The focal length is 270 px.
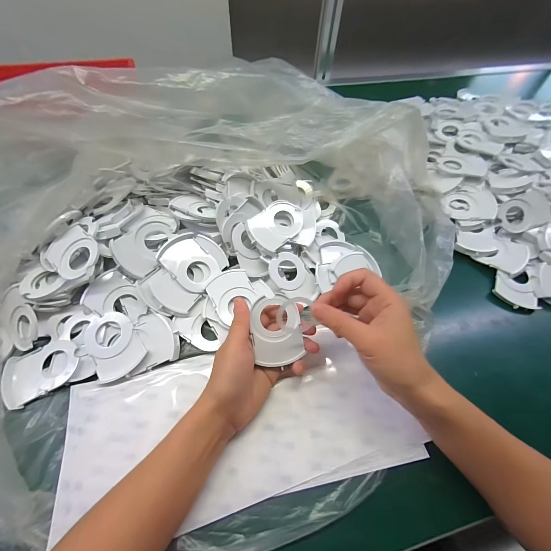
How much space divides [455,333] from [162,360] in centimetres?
37.5

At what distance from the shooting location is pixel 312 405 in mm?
290

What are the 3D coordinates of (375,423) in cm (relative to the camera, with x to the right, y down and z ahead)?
(10.5, 15.5, 28.0)

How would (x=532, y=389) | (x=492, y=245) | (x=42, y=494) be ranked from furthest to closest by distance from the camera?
(x=492, y=245)
(x=532, y=389)
(x=42, y=494)

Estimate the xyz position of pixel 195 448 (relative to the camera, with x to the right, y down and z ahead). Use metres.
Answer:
(-0.070, 0.152, 0.234)

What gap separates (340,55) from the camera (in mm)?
2211

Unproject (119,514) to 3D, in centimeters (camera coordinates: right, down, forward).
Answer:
(-11.7, 17.9, 20.0)

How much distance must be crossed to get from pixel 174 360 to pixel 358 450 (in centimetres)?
22.0

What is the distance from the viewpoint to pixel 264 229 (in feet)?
1.214

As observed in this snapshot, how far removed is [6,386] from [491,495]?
0.495m

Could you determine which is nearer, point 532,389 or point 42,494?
point 42,494

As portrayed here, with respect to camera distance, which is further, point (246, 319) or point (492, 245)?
point (492, 245)

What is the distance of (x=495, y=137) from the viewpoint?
0.462 metres

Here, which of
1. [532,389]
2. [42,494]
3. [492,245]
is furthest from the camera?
[492,245]

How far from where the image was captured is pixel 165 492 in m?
0.214

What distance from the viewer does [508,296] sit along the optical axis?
1.238 ft

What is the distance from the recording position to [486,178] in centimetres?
44.9

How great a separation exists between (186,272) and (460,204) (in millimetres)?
444

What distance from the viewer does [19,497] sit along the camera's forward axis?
24.0cm

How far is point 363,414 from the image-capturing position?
0.933 feet

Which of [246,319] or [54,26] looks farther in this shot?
[54,26]

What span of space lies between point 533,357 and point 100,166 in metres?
0.638

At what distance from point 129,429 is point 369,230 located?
1.379ft
